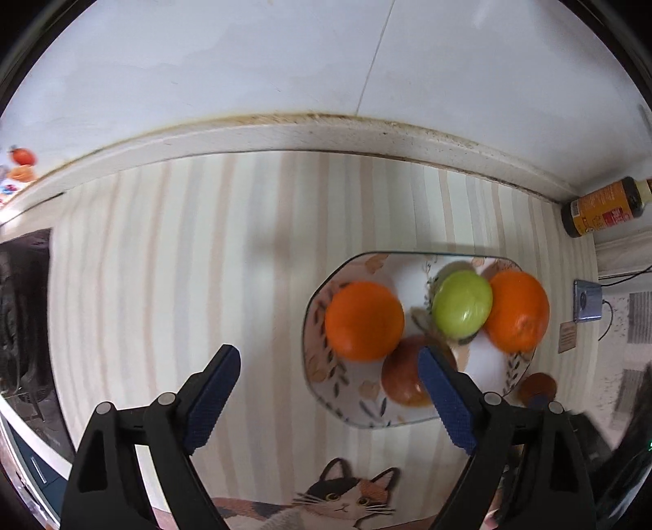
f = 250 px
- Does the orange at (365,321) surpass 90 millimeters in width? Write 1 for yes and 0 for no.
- 0
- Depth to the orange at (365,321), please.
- 17.0 centimeters
